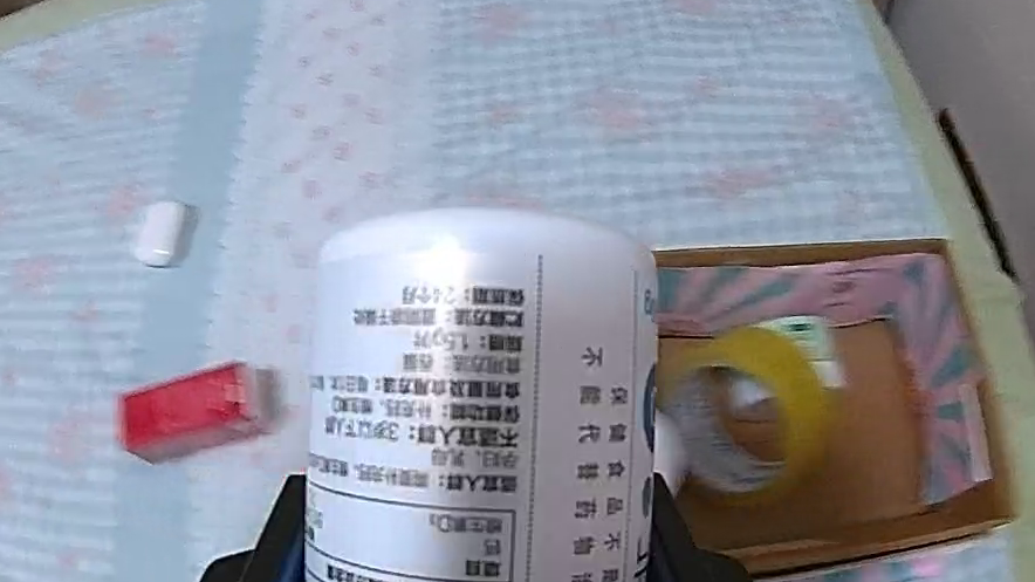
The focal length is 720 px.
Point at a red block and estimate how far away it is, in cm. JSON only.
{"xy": [194, 409], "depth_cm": 45.4}
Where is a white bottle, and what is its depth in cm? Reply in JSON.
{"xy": [470, 567], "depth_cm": 7.3}
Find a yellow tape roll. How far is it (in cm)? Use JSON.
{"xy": [751, 415], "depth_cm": 40.1}
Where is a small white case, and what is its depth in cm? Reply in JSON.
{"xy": [162, 230], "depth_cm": 55.2}
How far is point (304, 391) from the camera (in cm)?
48.7
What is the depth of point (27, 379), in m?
0.525
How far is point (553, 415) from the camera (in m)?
0.076
